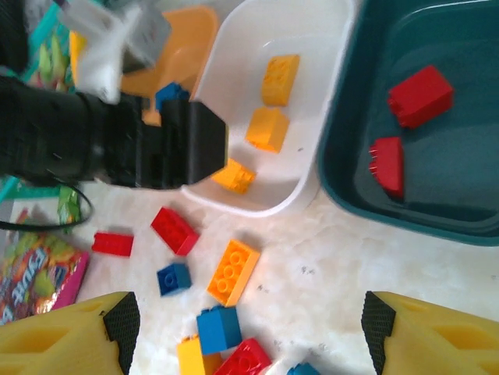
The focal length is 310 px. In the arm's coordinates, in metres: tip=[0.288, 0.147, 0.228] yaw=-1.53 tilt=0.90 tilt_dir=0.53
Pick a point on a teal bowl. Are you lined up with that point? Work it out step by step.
Teal bowl: pixel (468, 156)
Where the gripper would land, going straight down: (374, 295)
Error right in the picture ≈ 0.091 m
Error up in the picture ≈ 0.112 m
Picture right, in the arm's axes = (cos(yaw), sin(yaw)) = (cos(-1.53), sin(-1.53)) = (0.041, -0.999)
Picture up, in the arm's axes = (-sin(yaw), cos(yaw)) = (0.999, 0.041)
Move = error right · picture right + error up · picture up = 0.091 · (0.041, -0.999) + 0.112 · (0.999, 0.041) = (0.116, -0.086) m
Goal = tip + move = (0.288, 0.147) + (0.116, -0.086) = (0.404, 0.061) m
Length of the move = √(0.116² + (-0.086)²) = 0.144 m
Lined up (within 0.02 m)? 0.144 ≥ 0.02, so no
